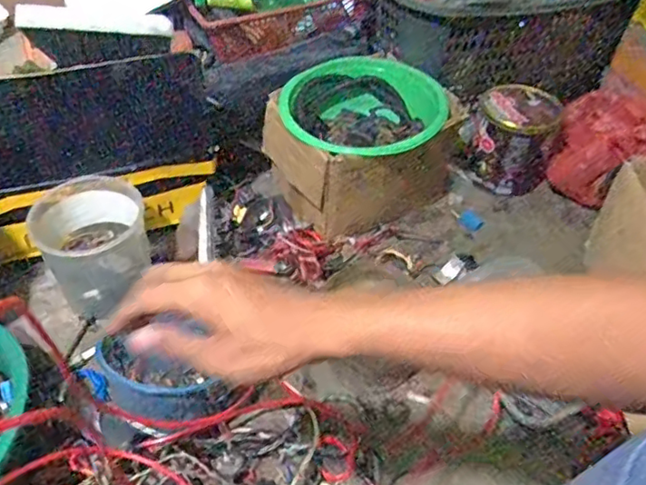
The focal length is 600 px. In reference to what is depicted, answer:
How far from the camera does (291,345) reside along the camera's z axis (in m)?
0.38

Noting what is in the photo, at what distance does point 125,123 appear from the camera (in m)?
0.92

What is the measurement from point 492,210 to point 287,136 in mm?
420

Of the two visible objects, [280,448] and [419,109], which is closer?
[280,448]

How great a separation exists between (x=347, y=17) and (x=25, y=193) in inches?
23.80

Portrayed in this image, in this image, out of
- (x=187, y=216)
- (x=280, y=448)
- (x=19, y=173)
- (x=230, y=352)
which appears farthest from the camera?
(x=187, y=216)

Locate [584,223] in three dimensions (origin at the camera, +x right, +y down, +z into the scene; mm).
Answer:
(449, -32, 1057)

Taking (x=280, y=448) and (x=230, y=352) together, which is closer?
(x=230, y=352)

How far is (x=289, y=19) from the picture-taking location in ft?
3.37

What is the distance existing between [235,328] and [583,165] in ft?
2.74

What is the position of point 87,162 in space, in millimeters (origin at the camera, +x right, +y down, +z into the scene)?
(-369, -126, 917)

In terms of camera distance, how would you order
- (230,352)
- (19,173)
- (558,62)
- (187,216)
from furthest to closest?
1. (558,62)
2. (187,216)
3. (19,173)
4. (230,352)

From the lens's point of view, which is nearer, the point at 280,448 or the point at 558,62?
the point at 280,448

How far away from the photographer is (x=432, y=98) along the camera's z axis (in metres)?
0.99

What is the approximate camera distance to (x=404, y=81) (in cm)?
101.1

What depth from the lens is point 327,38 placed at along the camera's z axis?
1050mm

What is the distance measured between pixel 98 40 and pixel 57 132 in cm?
15.0

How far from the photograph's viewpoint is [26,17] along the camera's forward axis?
28.93 inches

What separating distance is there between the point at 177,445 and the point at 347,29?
2.402 feet

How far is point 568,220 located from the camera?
42.75 inches

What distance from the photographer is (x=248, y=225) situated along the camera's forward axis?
3.352ft

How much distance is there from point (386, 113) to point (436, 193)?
20.2 centimetres

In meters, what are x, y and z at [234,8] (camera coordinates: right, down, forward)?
(-0.148, -0.389, 0.988)
